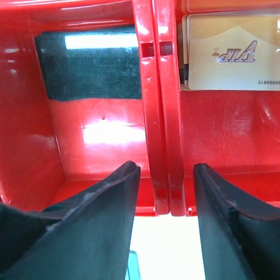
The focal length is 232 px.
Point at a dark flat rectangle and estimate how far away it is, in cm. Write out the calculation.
Location: (89, 64)
Edge pixels: (85, 31), (91, 98)
Apparent size = sqrt((91 - 85)**2 + (98 - 31)**2) = 67 px
Physical size ~ 5.2 cm
Distance from the camera = focal length * physical size / apparent size = 232 * 5.2 / 67 = 18.0 cm
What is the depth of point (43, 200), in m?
0.197
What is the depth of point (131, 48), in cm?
17.5
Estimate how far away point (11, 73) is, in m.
0.164
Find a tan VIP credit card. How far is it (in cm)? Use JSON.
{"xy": [244, 53], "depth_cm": 17.1}
